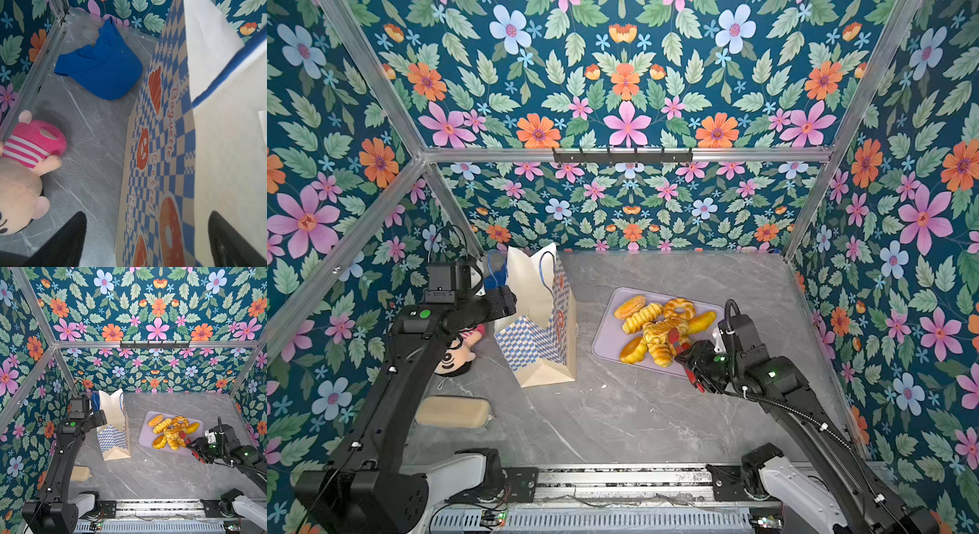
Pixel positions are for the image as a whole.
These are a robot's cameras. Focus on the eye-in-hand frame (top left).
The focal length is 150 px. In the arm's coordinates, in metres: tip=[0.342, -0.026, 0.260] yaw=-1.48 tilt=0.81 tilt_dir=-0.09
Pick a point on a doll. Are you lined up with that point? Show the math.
Doll: pixel (6, 176)
Going straight down, the gripper lands at: (131, 205)
Error right in the image ≈ -0.181 m
Error up in the image ≈ 0.037 m
Image right, in the arm's axes = (cos(yaw), sin(yaw)) = (cos(-1.48), sin(-1.48)) = (0.091, -0.996)
Image up, in the arm's axes = (-sin(yaw), cos(yaw)) = (0.996, 0.091)
Move = error right × image right + error up × image up = -0.181 × (0.091, -0.996) + 0.037 × (0.996, 0.091) = (0.020, 0.184) m
New position = tip + move = (0.342, -0.026) + (0.020, 0.184) = (0.362, 0.158) m
Distance to move = √(0.020² + 0.184²) = 0.185 m
Lined up (within 0.02 m)? 0.185 ≥ 0.02, so no
